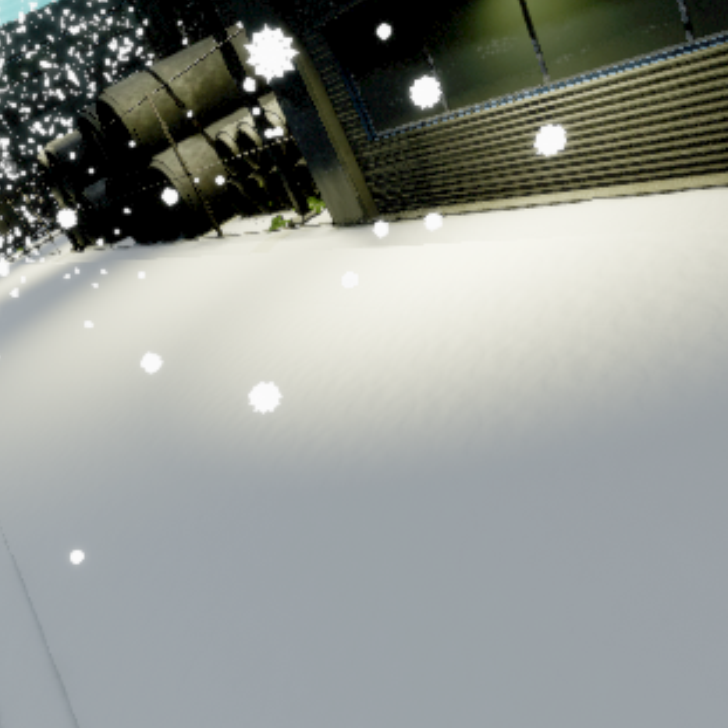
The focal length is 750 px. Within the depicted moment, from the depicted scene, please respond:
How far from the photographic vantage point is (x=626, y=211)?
6.85 metres

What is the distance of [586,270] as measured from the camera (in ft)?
18.7

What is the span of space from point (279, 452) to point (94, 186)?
22.1 metres

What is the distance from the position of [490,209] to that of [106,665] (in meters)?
6.48

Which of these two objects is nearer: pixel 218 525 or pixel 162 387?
pixel 218 525

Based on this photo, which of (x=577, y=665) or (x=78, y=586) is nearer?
(x=577, y=665)

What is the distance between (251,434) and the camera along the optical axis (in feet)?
18.6

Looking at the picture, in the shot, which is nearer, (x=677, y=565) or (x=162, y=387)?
(x=677, y=565)

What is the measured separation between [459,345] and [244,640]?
275 cm

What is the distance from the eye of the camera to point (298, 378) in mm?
6263

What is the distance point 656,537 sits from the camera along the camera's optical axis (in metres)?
3.06

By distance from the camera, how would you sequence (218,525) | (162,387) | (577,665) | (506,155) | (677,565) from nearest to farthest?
(577,665)
(677,565)
(218,525)
(162,387)
(506,155)

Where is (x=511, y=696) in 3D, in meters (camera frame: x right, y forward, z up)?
(0.51, 2.65, -1.19)

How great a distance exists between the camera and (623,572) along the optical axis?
9.72 ft

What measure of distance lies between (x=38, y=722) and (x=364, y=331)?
13.2 feet

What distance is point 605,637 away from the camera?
8.96ft

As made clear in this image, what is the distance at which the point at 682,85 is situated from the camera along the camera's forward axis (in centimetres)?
643

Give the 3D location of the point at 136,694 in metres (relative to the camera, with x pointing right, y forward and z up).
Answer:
(-1.12, 3.48, -1.62)

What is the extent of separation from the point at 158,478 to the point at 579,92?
510 centimetres

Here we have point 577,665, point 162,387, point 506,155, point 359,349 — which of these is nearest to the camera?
point 577,665

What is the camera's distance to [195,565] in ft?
14.0

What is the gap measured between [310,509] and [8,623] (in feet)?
7.02

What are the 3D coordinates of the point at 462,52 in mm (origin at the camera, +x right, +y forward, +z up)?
(977, 8187, 3218)
